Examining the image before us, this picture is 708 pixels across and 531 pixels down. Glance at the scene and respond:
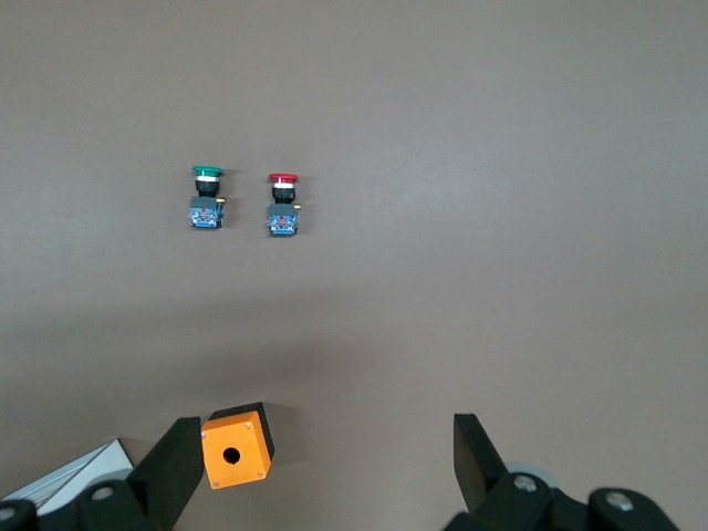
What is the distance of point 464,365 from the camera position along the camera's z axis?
58.8 centimetres

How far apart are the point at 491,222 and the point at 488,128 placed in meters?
0.123

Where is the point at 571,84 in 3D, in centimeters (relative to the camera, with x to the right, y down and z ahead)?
(27.8, -23.7, 55.0)

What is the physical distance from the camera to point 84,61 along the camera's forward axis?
552mm

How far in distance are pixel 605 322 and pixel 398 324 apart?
28.2 centimetres

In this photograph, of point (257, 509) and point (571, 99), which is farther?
point (257, 509)

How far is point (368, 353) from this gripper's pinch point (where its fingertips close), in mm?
429

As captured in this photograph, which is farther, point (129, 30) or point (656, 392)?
point (656, 392)

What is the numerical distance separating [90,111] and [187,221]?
0.627ft

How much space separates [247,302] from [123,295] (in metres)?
0.171

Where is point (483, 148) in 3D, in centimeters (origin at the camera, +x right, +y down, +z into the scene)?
(16.7, -15.6, 56.0)

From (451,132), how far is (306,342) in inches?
13.41

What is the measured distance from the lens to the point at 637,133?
0.554 meters

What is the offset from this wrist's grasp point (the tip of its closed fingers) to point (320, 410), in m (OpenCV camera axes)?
(-0.040, 0.141, 0.433)

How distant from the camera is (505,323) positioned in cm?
58.1

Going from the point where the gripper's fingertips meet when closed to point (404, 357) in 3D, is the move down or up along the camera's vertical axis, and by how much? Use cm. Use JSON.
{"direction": "down", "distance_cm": 6.4}

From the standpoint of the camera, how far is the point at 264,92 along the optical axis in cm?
55.6

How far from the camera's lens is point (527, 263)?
57.3 cm

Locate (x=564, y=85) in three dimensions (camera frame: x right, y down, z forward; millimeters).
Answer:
(270, -235, 550)

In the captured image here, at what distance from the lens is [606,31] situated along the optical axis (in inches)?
21.35

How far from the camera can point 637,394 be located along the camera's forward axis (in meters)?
0.587

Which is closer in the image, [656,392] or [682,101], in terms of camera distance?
[682,101]

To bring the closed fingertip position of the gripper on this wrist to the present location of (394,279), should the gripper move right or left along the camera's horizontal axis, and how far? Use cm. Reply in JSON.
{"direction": "right", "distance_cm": 6.2}

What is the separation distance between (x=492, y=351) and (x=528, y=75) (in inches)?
14.42

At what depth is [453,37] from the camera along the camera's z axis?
0.546 m
